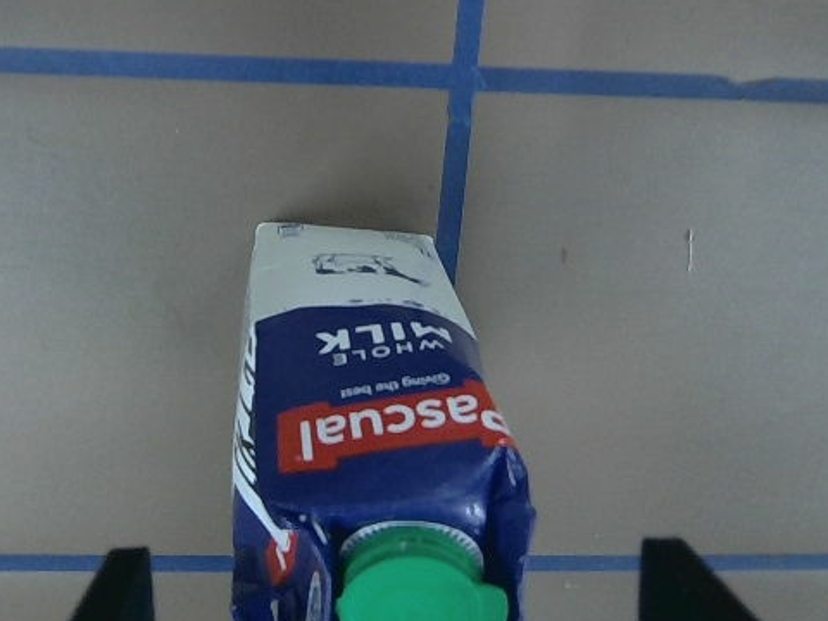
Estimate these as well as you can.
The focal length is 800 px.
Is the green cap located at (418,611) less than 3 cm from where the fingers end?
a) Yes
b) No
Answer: a)
